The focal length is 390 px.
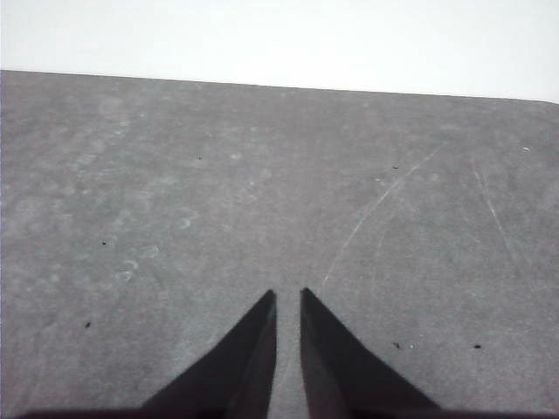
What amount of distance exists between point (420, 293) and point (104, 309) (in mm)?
224

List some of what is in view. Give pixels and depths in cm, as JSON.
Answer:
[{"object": "long pale scratch", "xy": [381, 199], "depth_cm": 40.4}]

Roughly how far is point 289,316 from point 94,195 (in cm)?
22.9

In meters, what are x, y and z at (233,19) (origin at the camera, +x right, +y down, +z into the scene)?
(-0.083, -0.298, 0.623)

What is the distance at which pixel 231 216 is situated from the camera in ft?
1.191

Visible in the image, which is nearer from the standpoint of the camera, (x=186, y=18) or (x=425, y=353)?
(x=425, y=353)

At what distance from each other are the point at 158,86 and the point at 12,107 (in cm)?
20.7

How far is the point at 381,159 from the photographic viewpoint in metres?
0.482

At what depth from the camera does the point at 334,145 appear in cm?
50.8

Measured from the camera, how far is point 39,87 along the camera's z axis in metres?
0.612

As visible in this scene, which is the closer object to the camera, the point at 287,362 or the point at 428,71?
the point at 287,362

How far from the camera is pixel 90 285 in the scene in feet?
0.920

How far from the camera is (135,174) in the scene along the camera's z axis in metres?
0.413

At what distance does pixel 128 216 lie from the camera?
1.151 ft

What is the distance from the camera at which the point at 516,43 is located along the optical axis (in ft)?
2.066

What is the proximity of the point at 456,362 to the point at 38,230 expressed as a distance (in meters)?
0.329

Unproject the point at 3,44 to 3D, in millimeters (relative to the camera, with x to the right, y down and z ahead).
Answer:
(-468, -271, 649)
